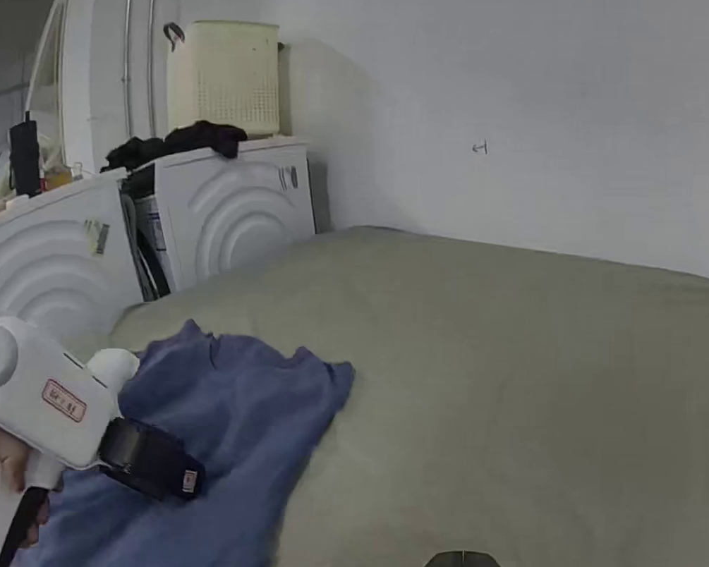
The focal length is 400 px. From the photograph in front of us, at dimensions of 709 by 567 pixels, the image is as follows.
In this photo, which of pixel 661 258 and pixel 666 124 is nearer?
pixel 666 124

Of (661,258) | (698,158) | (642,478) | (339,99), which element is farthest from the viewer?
(339,99)

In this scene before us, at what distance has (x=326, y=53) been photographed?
1.400m

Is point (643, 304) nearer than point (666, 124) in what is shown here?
Yes

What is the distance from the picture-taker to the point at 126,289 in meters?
0.986

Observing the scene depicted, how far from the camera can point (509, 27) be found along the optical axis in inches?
36.86

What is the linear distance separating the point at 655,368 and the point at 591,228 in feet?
2.180

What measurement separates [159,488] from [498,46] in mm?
1199

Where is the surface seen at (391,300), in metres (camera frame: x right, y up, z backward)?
(0.059, -0.028, -0.653)

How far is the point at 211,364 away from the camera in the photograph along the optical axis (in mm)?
518

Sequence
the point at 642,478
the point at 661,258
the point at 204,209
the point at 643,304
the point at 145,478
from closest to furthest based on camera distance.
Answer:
the point at 642,478 → the point at 145,478 → the point at 643,304 → the point at 661,258 → the point at 204,209

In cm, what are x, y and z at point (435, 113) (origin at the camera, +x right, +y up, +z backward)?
(21.5, 52.9, -116.6)

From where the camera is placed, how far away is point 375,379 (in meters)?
0.426

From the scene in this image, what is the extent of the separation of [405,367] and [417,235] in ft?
2.543

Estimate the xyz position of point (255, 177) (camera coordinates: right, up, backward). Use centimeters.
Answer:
(-31.9, 33.8, -125.4)

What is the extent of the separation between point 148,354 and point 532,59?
42.87 inches

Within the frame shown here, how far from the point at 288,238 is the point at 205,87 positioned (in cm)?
62.4

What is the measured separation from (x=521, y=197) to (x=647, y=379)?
31.07 inches

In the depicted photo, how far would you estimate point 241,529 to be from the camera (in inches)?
10.01

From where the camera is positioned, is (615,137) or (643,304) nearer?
(643,304)

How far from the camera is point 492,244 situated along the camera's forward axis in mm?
1031

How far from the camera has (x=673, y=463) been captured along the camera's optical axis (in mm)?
224

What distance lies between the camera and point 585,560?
0.571 feet
